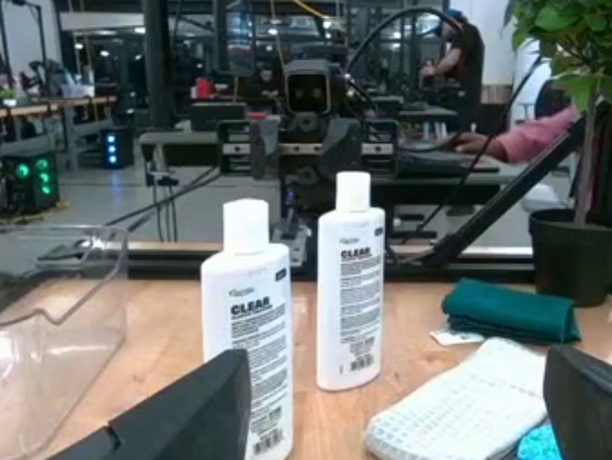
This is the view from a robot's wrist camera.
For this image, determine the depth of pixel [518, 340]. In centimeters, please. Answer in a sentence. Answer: The z-distance from the camera to pixel [518, 340] is 57.6 cm.
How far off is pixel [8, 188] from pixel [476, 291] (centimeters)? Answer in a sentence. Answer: The distance separating pixel [476, 291] and pixel [8, 188] is roughly 478.7 cm.
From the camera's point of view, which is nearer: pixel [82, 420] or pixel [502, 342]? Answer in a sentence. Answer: Between pixel [82, 420] and pixel [502, 342], the one closer to the camera is pixel [82, 420].
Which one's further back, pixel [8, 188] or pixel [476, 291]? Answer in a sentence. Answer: From the camera's viewpoint, the farther of pixel [8, 188] and pixel [476, 291] is pixel [8, 188].
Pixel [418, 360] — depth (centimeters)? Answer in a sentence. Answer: The image puts pixel [418, 360] at a depth of 54.4 cm.
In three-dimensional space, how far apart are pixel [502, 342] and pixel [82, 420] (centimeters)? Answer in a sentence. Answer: The distance from pixel [502, 342] to pixel [82, 420] is 36.0 cm.
